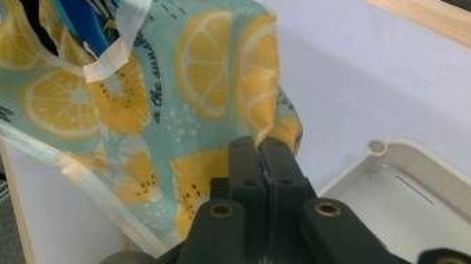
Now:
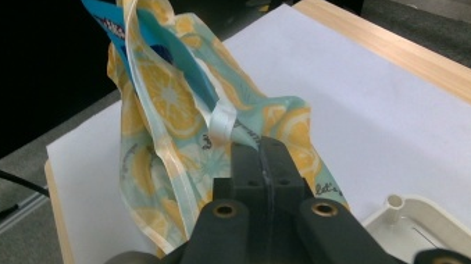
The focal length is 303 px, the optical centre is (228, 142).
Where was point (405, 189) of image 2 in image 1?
[387, 134]
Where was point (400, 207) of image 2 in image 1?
[383, 153]
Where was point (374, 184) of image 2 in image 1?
[354, 133]
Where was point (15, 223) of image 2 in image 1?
out of view
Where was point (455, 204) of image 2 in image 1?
[441, 149]
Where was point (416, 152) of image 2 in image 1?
[399, 96]
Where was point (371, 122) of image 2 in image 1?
[351, 69]
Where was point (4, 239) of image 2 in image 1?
out of view
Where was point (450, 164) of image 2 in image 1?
[436, 107]
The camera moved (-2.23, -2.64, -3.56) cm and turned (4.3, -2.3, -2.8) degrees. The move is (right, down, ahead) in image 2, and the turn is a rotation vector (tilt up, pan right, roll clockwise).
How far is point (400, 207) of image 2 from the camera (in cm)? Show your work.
Match in image 1: (383, 153)
Lens distortion: small
Corrected for the turn = (383, 153) rotated by (-4.3, 2.3, 2.8) degrees = (398, 184)
Shift in y = 184 - 207 = -23 px
Pixels from centre = 184 - 142 = 42 px
Depth = (focal length * move down - pixels from centre * move ahead) / shift = (303 * (-2.64) - 42 * (-3.56)) / (-23) = (-799.92 - (-149.52)) / (-23) = -650.4 / (-23) = 28.3 cm
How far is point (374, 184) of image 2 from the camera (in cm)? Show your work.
Match in image 1: (354, 133)
Lens distortion: small
Corrected for the turn = (354, 133) rotated by (-4.3, 2.3, 2.8) degrees = (368, 162)
Shift in y = 162 - 184 = -22 px
Pixels from centre = 162 - 142 = 20 px
Depth = (focal length * move down - pixels from centre * move ahead) / shift = (303 * (-2.64) - 20 * (-3.56)) / (-22) = (-799.92 - (-71.2)) / (-22) = -728.72 / (-22) = 33.1 cm
